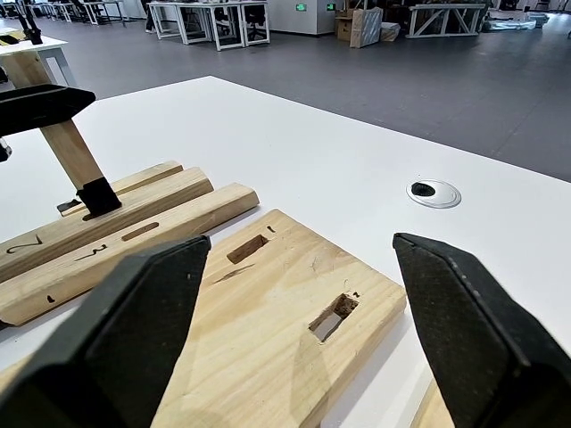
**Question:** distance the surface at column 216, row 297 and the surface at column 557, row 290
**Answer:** Somewhere around 25.2 centimeters.

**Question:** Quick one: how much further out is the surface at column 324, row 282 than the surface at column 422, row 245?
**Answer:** My estimate is 10.5 centimeters.

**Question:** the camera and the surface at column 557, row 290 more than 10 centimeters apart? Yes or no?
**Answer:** Yes.

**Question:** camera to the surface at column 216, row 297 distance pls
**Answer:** 18.2 centimeters.

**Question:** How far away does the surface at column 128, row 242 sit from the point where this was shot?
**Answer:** Close to 23.9 centimeters.

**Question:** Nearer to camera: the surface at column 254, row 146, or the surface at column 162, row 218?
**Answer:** The surface at column 162, row 218.

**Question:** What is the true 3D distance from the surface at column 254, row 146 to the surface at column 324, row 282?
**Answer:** I get 29.4 centimeters.

